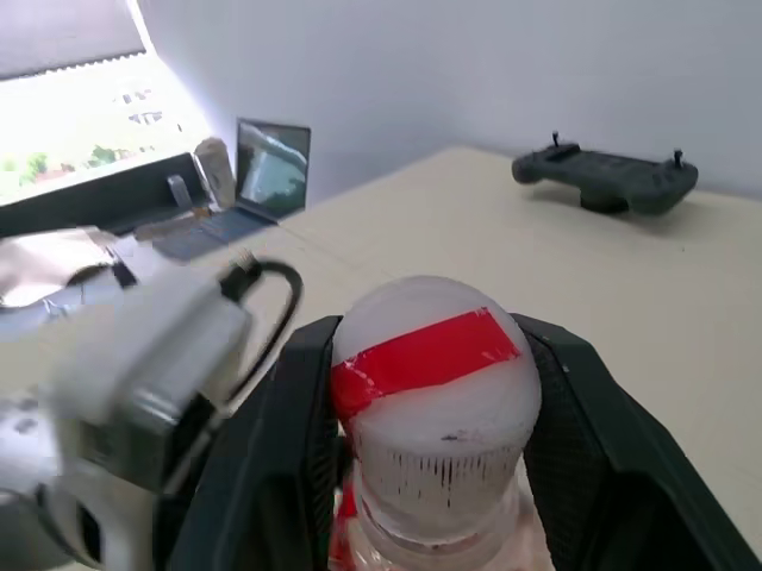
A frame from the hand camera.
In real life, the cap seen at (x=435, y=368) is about 5 cm long.
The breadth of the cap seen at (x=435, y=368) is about 3 cm.
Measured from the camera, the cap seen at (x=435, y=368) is 7 cm away.
